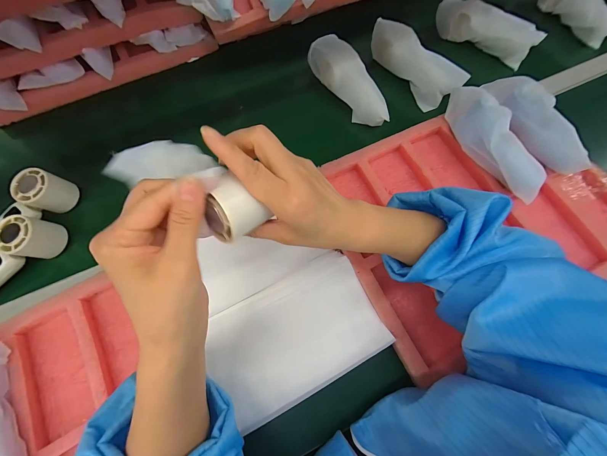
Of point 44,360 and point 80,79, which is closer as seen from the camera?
point 44,360

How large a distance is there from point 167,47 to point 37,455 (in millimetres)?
632

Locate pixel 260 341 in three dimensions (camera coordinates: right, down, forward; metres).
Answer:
(-0.055, 0.147, 0.344)

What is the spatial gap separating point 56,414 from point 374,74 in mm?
757

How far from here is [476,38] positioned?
55.8 cm

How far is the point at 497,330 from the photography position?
0.699 feet

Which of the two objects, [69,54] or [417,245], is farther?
[69,54]

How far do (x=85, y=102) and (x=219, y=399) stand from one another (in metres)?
0.646

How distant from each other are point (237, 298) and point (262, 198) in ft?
0.637

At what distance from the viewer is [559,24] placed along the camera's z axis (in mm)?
627

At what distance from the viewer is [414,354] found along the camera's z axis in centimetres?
33.0

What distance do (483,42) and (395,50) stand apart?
0.700 ft

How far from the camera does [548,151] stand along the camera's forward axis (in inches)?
16.62

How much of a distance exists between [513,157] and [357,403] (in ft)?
1.375

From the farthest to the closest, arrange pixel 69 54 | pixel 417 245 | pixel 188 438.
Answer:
pixel 69 54, pixel 417 245, pixel 188 438

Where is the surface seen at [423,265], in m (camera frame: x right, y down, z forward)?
(0.128, 0.040, 0.285)

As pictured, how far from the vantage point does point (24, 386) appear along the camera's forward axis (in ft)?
1.032

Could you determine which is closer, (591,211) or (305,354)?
(305,354)

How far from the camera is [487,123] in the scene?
0.399m

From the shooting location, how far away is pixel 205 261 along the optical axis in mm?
342

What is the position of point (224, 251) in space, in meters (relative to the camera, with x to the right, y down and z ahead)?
(-0.105, 0.032, 0.353)

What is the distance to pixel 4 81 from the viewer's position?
1.473ft

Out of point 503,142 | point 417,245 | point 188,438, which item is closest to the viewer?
point 188,438
